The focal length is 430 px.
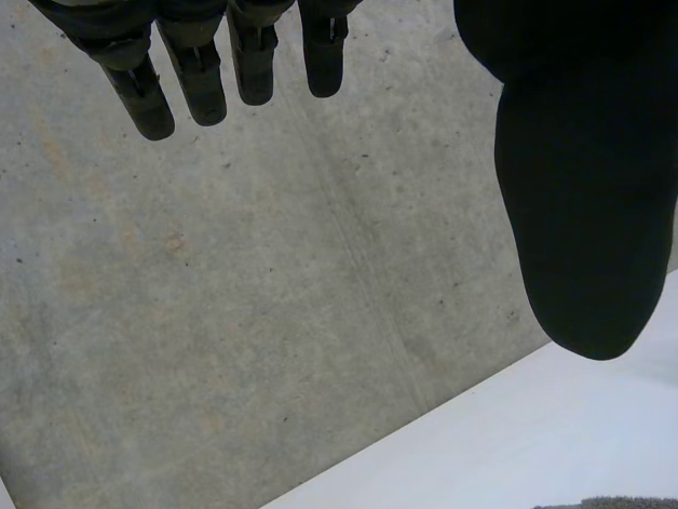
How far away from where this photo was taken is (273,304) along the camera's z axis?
2.128 ft

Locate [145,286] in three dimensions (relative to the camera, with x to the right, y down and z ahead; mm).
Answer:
(-280, 47, 610)

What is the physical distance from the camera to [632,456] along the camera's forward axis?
1.542 feet

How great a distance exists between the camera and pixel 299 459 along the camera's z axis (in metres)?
0.645

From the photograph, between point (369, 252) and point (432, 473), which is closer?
point (432, 473)

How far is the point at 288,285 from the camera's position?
25.79 inches

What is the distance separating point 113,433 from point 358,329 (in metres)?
0.383

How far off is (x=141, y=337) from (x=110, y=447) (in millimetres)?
158

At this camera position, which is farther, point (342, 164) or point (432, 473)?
point (342, 164)

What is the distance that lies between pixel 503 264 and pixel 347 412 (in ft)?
1.205

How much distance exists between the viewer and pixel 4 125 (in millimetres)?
581

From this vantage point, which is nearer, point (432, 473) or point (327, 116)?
point (432, 473)

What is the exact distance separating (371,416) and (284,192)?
1.248 ft

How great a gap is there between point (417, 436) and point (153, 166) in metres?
0.566

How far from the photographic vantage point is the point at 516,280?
743mm

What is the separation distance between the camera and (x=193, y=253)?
24.68 inches

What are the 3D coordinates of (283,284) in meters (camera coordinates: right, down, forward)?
(-0.086, 0.047, 0.653)

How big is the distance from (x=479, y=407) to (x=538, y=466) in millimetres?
147

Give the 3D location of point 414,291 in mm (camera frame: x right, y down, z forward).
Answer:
(124, 61, 701)

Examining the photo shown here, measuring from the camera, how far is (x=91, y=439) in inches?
23.01

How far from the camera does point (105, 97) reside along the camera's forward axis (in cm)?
61.1
